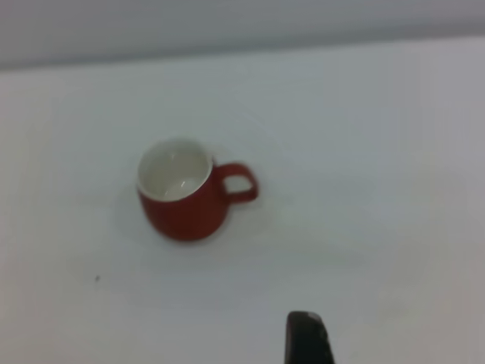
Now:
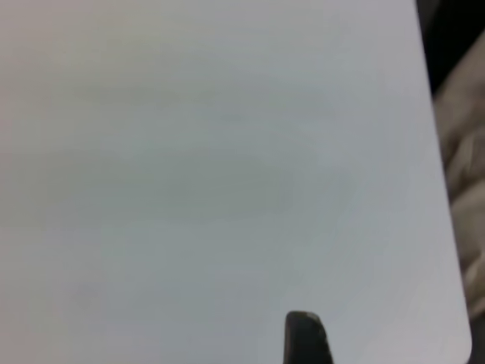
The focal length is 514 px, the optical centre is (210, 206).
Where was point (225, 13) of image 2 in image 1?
[397, 192]
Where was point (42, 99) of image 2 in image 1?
[221, 292]
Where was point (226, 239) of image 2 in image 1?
out of view
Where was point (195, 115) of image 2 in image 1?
[375, 305]
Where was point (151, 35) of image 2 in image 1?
[321, 220]
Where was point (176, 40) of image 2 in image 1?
[347, 224]
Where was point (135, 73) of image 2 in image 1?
[308, 261]
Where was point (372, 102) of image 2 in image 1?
out of view
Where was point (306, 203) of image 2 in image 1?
out of view
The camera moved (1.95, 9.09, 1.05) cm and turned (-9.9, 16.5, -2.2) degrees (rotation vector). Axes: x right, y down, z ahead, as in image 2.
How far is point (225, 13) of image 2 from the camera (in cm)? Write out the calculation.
Same point in image 1: (397, 192)
Lens distortion: small
Corrected for the turn = (397, 192) rotated by (9.9, -16.5, 2.2) degrees = (245, 109)
Parallax in y = 109 − 13 = 96 px
Pixels from centre = 109 − 206 = -97 px
Depth = (focal length × move down − pixels from centre × move ahead) / parallax = (514 × 9.09 − (-97) × 1.05) / 96 = (4672.26 − (-101.85)) / 96 = 4774.11 / 96 = 49.7 cm
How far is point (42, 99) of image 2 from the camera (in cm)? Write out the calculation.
Same point in image 1: (221, 292)
Lens distortion: small
Corrected for the turn = (221, 292) rotated by (9.9, -16.5, 2.2) degrees = (68, 201)
Parallax in y = 201 − 99 = 102 px
Pixels from centre = 201 − 206 = -5 px
Depth = (focal length × move down − pixels from centre × move ahead) / parallax = (514 × 9.09 − (-5) × 1.05) / 102 = (4672.26 − (-5.25)) / 102 = 4677.51 / 102 = 45.9 cm
